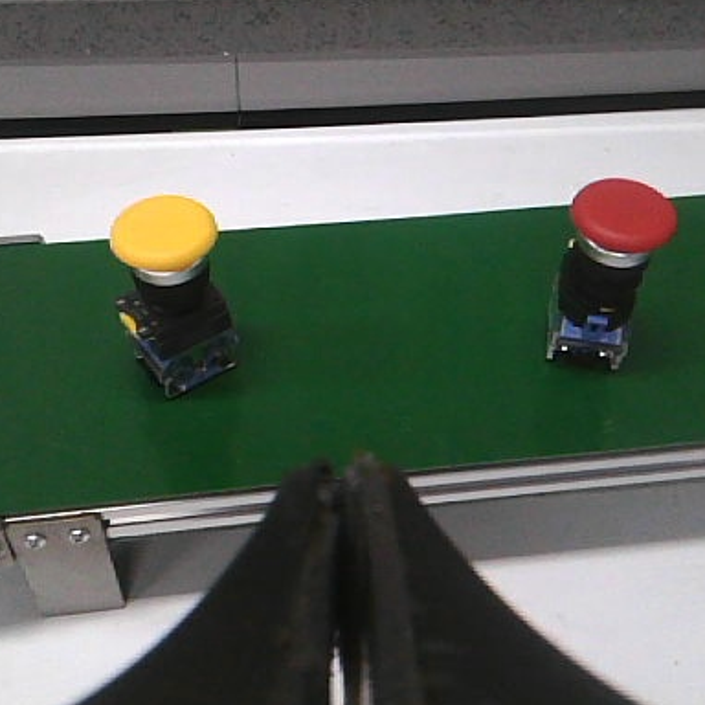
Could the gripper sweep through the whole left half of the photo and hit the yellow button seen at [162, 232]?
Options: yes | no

yes

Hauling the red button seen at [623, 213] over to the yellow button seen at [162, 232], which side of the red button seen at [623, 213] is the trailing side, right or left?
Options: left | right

right

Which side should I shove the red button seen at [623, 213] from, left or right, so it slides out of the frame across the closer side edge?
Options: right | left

left

